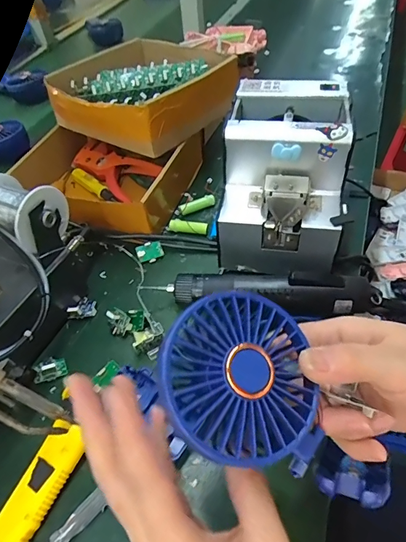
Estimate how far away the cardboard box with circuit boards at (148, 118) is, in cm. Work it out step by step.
Endpoints: (45, 76), (226, 113)
Actual span ≈ 26.5 cm
Span in pixels = √((226 − 45)² + (113 − 76)²) = 185 px
Focal length ≈ 390 px
Distance from the camera = focal length × actual span / span in pixels = 390 × 26.5 / 185 = 55.9 cm
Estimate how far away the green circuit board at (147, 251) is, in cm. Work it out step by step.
Endpoints: (137, 257), (162, 247)
Actual span ≈ 3.3 cm
Span in pixels = √((162 − 137)² + (257 − 247)²) = 27 px
Distance from the camera = focal length × actual span / span in pixels = 390 × 3.3 / 27 = 47.7 cm
